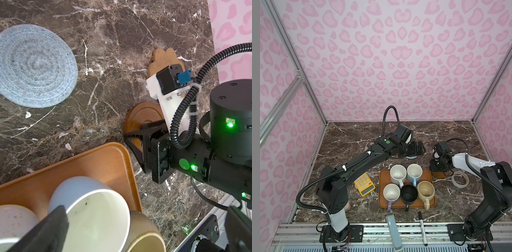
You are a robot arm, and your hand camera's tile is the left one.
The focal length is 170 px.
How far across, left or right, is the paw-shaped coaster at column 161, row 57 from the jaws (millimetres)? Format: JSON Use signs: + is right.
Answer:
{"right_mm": 42}
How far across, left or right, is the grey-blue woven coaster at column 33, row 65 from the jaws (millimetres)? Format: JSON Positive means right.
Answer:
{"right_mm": -150}
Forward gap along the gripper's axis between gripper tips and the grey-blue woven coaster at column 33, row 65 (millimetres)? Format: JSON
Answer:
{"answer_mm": 175}
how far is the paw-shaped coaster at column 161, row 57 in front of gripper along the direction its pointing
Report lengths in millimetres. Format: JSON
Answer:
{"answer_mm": 324}
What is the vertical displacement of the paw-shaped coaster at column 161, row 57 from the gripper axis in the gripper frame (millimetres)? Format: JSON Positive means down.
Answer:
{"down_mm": -40}
